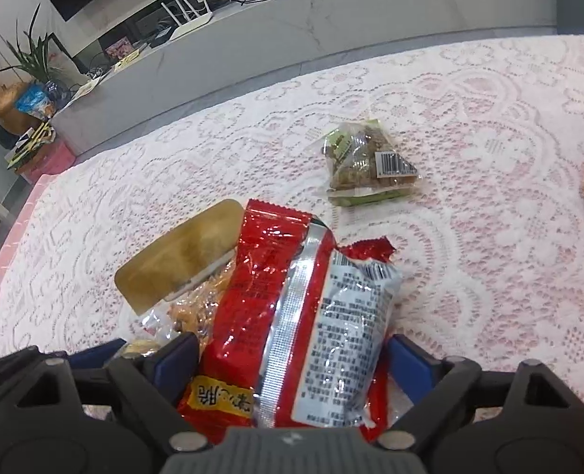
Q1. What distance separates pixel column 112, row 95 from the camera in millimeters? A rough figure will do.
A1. 1445 mm.

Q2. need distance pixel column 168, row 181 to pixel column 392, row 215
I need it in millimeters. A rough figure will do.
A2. 226 mm.

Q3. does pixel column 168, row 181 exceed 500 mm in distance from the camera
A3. No.

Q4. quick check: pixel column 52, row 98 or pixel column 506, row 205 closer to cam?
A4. Pixel column 506, row 205.

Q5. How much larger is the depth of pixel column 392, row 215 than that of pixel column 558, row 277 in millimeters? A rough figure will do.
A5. 65 mm.

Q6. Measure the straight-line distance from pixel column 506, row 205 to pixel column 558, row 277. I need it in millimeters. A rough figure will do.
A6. 56 mm.

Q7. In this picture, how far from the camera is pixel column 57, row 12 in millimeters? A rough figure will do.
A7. 1249 mm.

